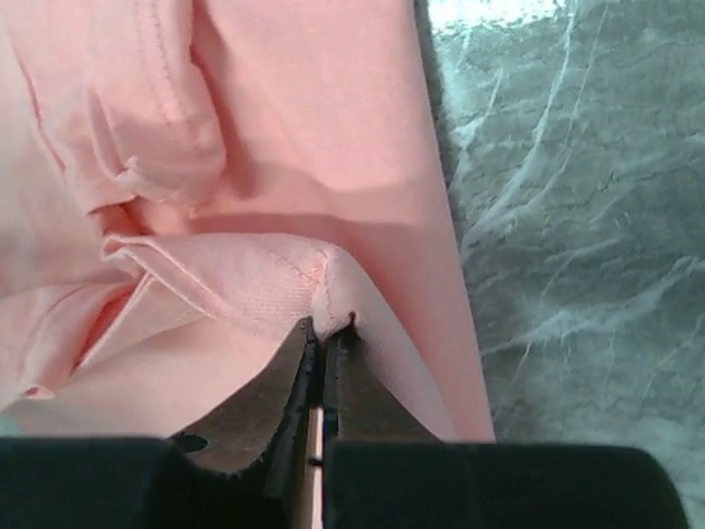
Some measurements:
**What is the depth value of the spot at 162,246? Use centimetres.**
17.4 centimetres from the camera.

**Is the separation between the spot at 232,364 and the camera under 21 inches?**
Yes

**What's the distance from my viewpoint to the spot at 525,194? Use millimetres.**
Roughly 156 millimetres from the viewpoint.

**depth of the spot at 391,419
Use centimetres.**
Somewhere near 8.5 centimetres.

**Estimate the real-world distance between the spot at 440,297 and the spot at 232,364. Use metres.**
They're about 0.084 metres apart.

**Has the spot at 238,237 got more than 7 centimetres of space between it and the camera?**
Yes

